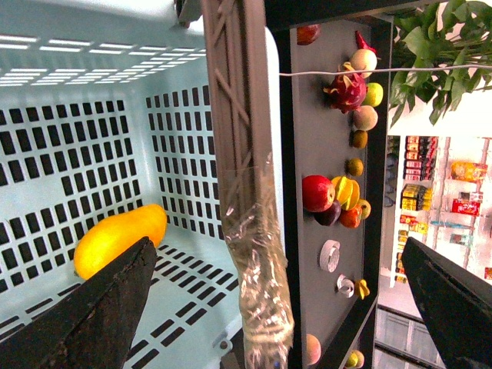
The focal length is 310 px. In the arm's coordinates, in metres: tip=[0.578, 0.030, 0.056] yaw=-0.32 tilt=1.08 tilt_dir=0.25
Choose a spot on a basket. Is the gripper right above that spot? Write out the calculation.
Basket: pixel (106, 123)
Where the gripper would land: (276, 244)
Error right in the picture ≈ 0.134 m (as if seen from straight overhead; perspective puts the point's pixel left of the landing spot)
Error up in the picture ≈ 0.086 m
Picture right, in the arm's axes = (cos(yaw), sin(yaw)) = (cos(-0.32), sin(-0.32)) = (0.949, -0.315)
Picture up, in the arm's axes = (-sin(yaw), cos(yaw)) = (0.315, 0.949)
Move = error right × picture right + error up × picture up = 0.134 × (0.949, -0.315) + 0.086 × (0.315, 0.949) = (0.154, 0.039) m
Target = tip + move = (0.578, 0.030) + (0.154, 0.039) = (0.732, 0.069) m
Distance to move = √(0.154² + 0.039²) = 0.159 m
Lined up (within 0.02 m)? 0.159 ≥ 0.02, so no
